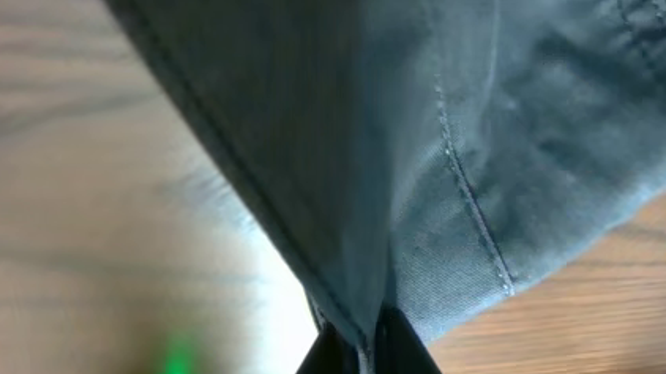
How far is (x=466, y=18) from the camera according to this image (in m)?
0.122

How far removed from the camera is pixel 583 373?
0.271 metres

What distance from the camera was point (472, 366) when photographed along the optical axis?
0.247 meters

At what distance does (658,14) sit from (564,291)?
0.406 feet

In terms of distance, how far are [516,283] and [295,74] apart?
0.117m

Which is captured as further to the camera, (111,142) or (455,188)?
(455,188)

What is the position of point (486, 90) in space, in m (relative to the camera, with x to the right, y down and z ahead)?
(0.043, -0.027, 0.138)

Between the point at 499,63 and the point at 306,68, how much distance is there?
0.053m

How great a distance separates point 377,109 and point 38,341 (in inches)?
5.76

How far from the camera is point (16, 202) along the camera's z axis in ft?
0.471

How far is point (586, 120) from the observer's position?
0.477 feet

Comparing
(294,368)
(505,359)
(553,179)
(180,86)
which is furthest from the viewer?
(505,359)

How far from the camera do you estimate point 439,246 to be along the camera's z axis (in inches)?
6.65

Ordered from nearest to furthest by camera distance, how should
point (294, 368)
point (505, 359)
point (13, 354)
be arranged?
1. point (13, 354)
2. point (294, 368)
3. point (505, 359)

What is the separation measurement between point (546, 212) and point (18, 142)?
0.151 m

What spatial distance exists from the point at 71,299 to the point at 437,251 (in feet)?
0.394

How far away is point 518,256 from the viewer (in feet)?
0.570

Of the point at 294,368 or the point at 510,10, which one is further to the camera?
the point at 294,368

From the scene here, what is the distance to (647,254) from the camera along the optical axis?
0.203 m

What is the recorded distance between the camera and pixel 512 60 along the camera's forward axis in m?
0.133

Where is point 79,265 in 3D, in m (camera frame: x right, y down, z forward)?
(-0.077, 0.024, 0.164)

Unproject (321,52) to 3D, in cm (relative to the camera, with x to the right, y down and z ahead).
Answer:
(-0.3, -3.1, 11.8)
